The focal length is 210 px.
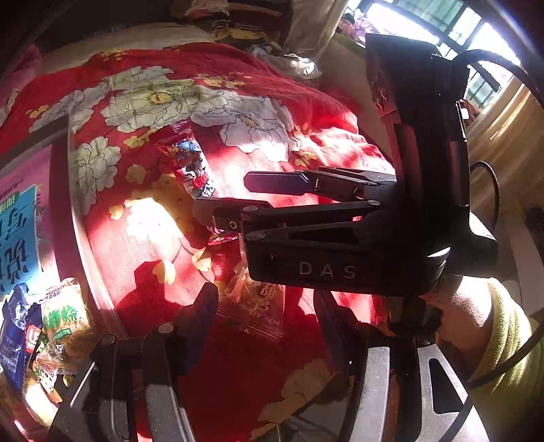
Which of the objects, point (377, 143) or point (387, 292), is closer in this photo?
point (387, 292)

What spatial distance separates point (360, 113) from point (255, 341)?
164.3 cm

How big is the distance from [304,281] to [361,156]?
29.4 cm

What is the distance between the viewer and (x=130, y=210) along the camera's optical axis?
14.4cm

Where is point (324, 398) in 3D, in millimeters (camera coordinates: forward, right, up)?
(127, 46, -135)

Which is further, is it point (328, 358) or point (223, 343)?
point (328, 358)

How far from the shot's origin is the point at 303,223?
0.304ft

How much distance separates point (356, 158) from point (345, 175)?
153 millimetres

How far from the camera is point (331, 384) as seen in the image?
0.136m

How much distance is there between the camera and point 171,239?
0.149 m

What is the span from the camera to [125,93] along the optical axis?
0.207 m

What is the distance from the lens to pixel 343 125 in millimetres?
334

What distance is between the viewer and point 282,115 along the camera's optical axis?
0.262m

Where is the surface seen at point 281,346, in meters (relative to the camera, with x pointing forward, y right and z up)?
(0.137, 0.010, -0.083)

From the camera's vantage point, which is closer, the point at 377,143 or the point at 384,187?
the point at 384,187

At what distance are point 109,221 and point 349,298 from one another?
0.216 m

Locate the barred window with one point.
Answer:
(439, 20)

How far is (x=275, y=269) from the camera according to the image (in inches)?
2.93
